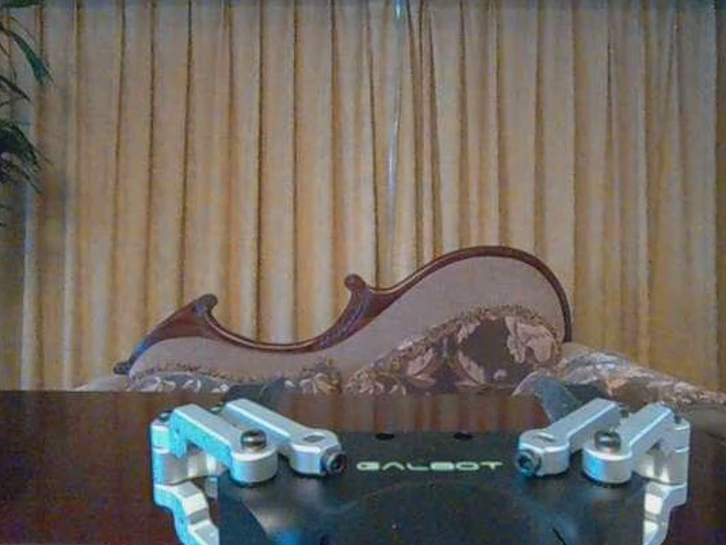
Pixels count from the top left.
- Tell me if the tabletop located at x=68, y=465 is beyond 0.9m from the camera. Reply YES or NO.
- NO
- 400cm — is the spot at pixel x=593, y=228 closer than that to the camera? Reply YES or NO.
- YES
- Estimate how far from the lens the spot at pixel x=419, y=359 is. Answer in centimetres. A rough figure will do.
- I'd estimate 173cm.
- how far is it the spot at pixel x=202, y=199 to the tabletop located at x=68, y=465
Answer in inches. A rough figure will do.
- I get 84in.
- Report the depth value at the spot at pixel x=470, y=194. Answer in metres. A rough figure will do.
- 2.54m or so.
